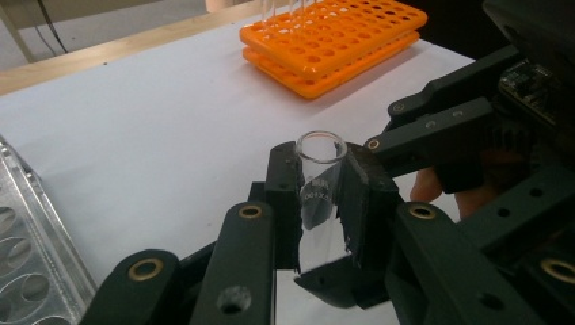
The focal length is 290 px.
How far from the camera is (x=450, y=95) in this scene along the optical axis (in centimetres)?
11.1

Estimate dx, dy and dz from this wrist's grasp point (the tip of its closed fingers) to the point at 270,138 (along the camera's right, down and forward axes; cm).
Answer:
(-2.6, -2.9, 17.7)

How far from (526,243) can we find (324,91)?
27.8 centimetres

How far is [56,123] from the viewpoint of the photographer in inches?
11.38

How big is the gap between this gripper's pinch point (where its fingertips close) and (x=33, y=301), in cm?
12.0

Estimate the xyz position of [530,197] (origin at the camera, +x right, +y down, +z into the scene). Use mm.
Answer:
(59, 8, 70)

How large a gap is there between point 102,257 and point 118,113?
0.164 metres

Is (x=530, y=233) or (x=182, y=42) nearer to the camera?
(x=530, y=233)

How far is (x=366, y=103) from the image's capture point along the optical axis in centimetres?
33.6

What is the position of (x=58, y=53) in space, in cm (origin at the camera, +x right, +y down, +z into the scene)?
(-100.0, -47.8, 128.3)

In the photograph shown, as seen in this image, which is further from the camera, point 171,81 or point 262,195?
point 171,81

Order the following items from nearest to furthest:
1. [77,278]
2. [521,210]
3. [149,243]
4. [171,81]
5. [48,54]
[521,210], [77,278], [149,243], [171,81], [48,54]

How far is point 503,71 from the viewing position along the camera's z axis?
0.114m

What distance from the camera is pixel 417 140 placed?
11.4 cm

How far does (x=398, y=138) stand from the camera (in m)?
0.116

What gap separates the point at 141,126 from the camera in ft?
0.961

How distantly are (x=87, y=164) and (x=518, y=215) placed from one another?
0.973 feet

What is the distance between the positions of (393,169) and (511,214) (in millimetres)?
63

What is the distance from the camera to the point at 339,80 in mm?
337

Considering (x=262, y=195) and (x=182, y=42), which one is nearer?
(x=262, y=195)

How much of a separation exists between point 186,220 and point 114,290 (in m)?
0.178

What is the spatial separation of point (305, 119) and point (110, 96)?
0.217m

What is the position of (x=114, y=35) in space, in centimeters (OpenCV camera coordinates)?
(-107.4, -79.1, 182.6)

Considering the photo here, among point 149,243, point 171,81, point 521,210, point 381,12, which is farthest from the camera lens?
point 381,12

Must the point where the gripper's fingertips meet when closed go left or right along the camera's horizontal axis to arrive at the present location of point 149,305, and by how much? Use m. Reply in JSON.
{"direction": "left", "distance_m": 0.034}

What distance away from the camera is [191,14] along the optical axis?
2.106m

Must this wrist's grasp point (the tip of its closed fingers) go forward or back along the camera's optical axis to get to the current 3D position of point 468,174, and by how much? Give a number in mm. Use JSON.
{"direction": "forward", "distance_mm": 21}
